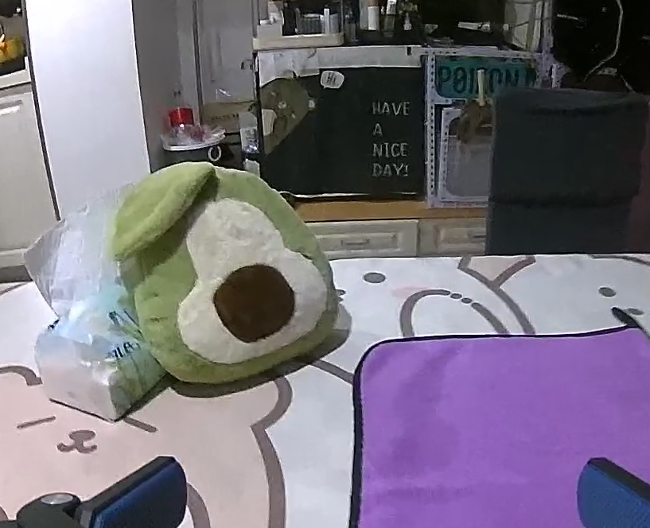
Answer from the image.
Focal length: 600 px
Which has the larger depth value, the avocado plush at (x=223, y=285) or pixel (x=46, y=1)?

Pixel (x=46, y=1)

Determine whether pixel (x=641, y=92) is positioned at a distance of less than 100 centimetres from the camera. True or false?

False

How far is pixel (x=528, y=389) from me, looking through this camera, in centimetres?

Around 45 centimetres

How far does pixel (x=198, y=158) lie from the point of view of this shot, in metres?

Around 2.16 metres

